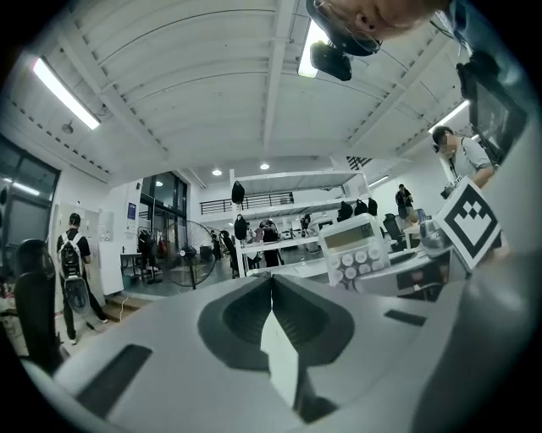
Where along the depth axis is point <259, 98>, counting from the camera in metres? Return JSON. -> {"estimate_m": 1.36}
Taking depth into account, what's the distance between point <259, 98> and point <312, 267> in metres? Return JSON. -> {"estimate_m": 2.35}
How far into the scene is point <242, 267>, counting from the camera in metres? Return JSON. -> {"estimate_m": 1.27}
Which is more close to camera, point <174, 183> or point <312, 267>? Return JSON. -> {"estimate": "point <312, 267>"}
